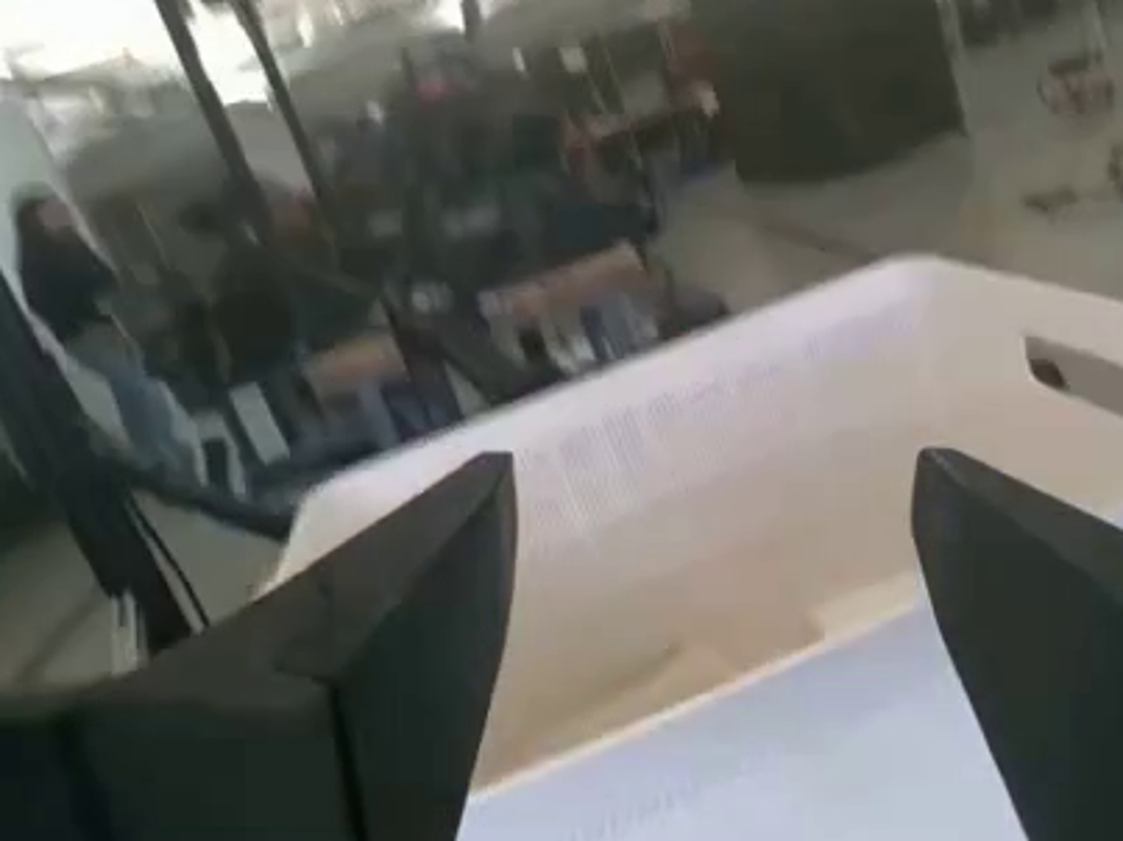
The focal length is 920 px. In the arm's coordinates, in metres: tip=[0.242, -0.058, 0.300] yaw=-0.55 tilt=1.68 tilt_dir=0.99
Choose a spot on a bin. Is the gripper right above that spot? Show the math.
Bin: pixel (731, 708)
Going straight down, the gripper lands: below the picture
Error right in the picture ~ -0.020 m
Error up in the picture ~ 0.094 m
Picture right, in the arm's axes = (cos(yaw), sin(yaw)) = (cos(-0.55), sin(-0.55)) = (0.853, -0.523)
Picture up, in the arm's axes = (-sin(yaw), cos(yaw)) = (0.523, 0.853)
Move = error right * picture right + error up * picture up = -0.020 * (0.853, -0.523) + 0.094 * (0.523, 0.853) = (0.032, 0.091) m
Target = tip + move = (0.242, -0.058) + (0.032, 0.091) = (0.274, 0.033) m
Distance to move = sqrt(0.032**2 + 0.091**2) = 0.096 m
Lined up (within 0.02 m)? 0.096 >= 0.02, so no
